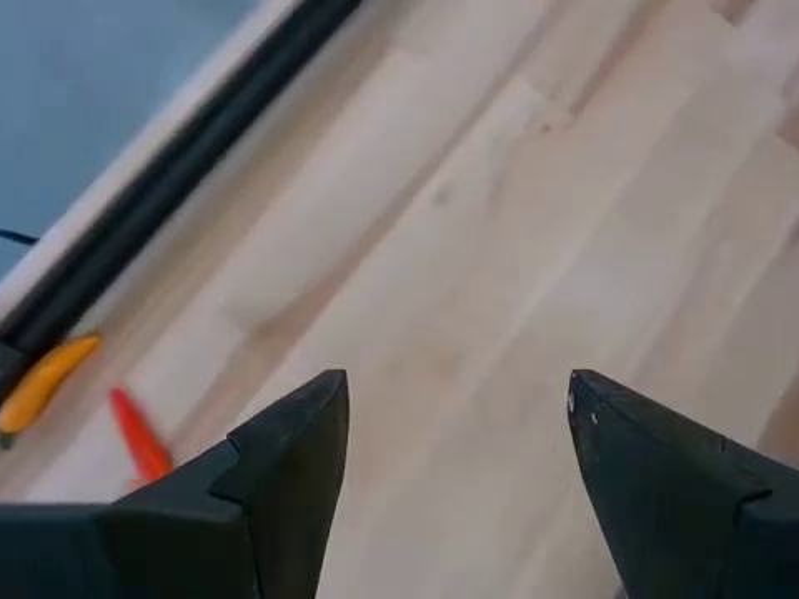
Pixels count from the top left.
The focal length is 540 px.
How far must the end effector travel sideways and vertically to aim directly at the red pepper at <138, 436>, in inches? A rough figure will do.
Left by 6in and down by 4in

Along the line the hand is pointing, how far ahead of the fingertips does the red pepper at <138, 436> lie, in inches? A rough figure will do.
5in

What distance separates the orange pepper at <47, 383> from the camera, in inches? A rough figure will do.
10in

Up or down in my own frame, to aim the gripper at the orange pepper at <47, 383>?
Down

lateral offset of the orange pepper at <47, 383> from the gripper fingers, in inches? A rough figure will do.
Left by 8in

